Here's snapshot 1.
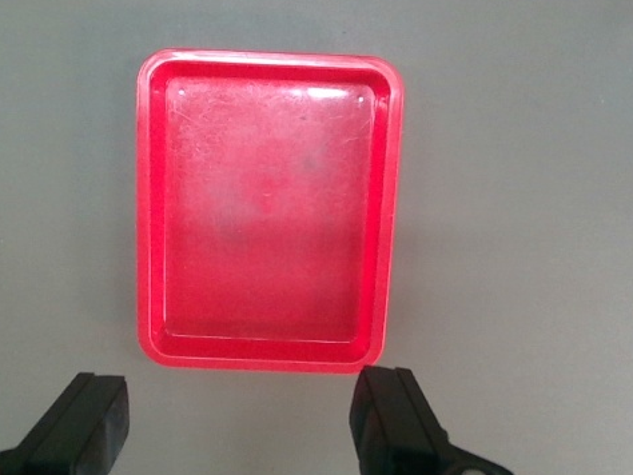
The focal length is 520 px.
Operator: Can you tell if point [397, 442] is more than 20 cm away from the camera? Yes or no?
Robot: no
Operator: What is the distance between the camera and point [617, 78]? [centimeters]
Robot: 55.4 cm
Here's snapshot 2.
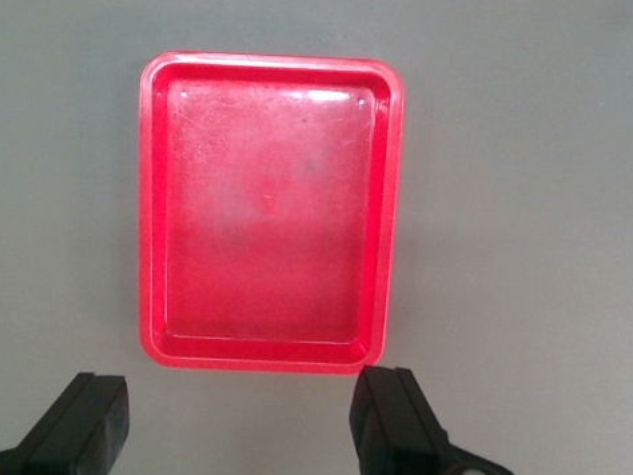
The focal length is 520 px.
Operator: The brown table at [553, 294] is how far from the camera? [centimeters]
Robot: 60.1 cm
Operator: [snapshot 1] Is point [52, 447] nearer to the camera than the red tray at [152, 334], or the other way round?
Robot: point [52, 447]
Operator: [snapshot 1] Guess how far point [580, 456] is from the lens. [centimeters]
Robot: 64.3 cm
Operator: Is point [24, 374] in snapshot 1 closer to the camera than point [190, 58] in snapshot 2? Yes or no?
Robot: no
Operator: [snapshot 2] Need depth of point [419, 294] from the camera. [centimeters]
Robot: 59.0 cm
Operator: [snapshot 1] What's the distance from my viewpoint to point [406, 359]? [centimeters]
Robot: 60.3 cm
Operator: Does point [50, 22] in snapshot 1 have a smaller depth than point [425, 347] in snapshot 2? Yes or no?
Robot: yes
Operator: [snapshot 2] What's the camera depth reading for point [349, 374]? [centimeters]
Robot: 57.7 cm
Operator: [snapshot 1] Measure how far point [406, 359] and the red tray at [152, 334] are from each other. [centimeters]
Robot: 28.5 cm
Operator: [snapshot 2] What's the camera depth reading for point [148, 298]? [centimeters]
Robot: 54.2 cm
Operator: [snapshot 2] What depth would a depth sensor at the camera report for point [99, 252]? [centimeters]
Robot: 55.7 cm
